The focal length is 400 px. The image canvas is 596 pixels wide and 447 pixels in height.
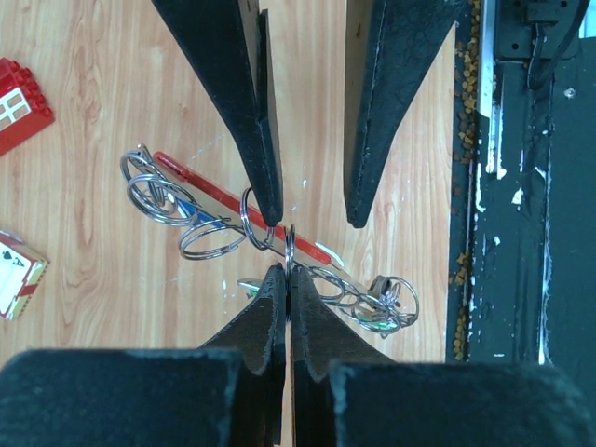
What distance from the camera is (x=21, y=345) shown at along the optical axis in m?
0.408

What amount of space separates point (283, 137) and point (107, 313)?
0.249m

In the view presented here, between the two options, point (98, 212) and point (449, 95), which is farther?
point (98, 212)

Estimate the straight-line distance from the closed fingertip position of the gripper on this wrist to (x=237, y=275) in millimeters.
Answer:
250

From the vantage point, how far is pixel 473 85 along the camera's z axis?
39.1 centimetres

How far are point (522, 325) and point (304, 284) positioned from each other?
0.326 m

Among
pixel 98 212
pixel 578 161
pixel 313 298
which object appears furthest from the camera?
pixel 98 212

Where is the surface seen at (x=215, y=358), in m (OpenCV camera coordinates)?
(-0.007, 0.011, 0.034)

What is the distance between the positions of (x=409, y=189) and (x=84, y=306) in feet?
1.126

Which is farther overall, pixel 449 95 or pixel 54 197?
pixel 54 197

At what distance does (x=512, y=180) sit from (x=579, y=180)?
0.188 feet

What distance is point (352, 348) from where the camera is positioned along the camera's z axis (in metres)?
0.078

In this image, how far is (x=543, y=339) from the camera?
36.2 cm

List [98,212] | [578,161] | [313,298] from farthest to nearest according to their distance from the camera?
1. [98,212]
2. [578,161]
3. [313,298]

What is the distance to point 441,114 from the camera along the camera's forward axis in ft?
1.250

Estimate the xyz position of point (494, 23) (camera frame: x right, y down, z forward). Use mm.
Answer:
(187, -190, 384)

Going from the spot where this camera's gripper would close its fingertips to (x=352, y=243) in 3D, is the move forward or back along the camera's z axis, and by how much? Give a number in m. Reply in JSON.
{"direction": "forward", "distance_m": 0.234}

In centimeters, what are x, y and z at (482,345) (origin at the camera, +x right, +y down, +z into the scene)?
(17.0, 11.2, 36.9)

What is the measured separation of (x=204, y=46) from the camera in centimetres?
8.5

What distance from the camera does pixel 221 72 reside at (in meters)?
0.090

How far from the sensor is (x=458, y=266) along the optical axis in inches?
15.36

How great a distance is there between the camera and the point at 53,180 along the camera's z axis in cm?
41.2

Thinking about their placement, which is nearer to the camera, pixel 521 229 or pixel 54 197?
pixel 521 229

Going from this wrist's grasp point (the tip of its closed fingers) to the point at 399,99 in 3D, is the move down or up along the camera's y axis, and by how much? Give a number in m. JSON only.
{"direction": "up", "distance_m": 0.049}

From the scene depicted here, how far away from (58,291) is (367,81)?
1.381 ft

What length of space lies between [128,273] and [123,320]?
0.048m

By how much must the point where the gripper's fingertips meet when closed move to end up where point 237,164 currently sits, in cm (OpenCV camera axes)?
(-5.6, -7.7, 24.7)
